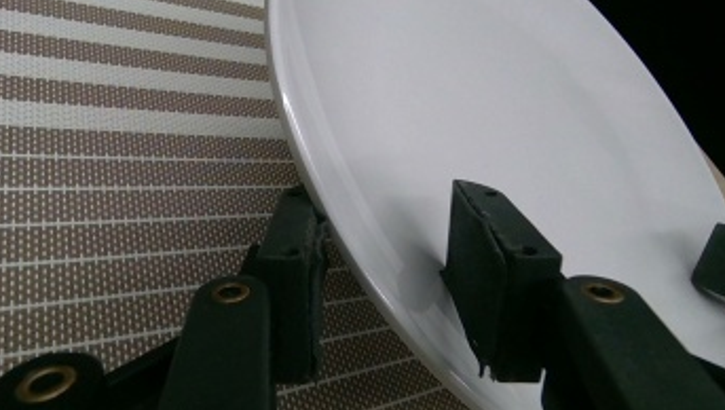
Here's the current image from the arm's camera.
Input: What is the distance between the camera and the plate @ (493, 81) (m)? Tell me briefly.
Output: Somewhere near 0.171 meters.
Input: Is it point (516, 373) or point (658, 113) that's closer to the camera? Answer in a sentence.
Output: Pretty sure it's point (516, 373).
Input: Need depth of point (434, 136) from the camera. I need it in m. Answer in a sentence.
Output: I'd estimate 0.138 meters.
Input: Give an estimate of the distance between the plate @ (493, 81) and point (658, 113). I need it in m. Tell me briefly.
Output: 0.082 meters or so.
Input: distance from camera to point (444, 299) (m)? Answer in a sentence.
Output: I'd estimate 0.100 meters.
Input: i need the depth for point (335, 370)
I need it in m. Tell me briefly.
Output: 0.156 meters.
